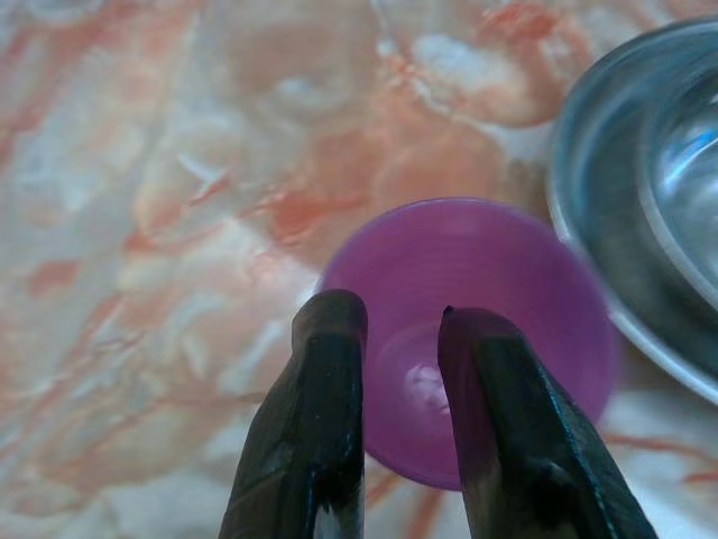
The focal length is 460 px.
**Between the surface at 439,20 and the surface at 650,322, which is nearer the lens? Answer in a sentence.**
The surface at 650,322 sits closer.

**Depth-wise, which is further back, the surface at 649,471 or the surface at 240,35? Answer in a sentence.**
It would be the surface at 240,35.

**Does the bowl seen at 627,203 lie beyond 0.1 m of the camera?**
Yes

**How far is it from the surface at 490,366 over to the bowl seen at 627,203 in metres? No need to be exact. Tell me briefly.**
Around 0.14 m, point to point.

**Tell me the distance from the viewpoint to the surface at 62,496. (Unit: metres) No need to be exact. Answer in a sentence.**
I'd say 0.19 m.

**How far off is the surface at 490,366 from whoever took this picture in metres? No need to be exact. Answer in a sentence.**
The camera is 0.07 m from the surface at 490,366.

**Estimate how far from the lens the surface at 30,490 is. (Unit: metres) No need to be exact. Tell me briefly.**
Maybe 0.20 m.

